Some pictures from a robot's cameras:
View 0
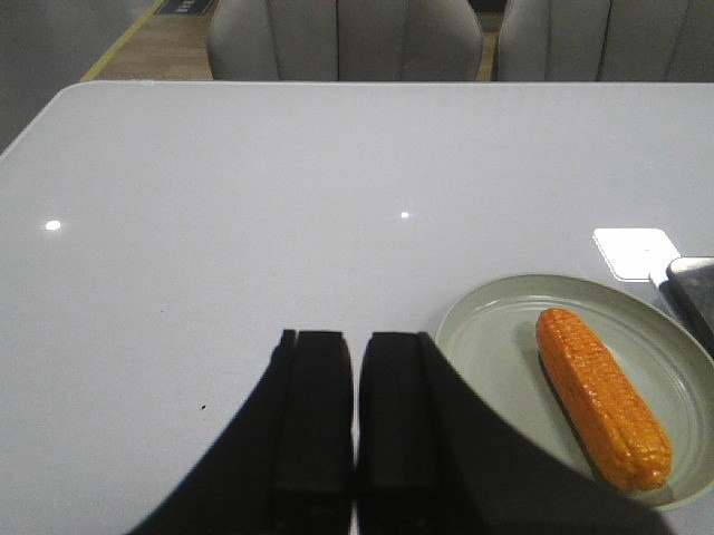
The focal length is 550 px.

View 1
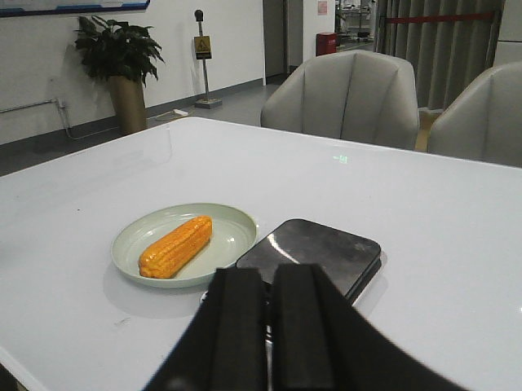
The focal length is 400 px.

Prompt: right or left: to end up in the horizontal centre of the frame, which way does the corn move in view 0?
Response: left

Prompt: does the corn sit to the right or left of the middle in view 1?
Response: left

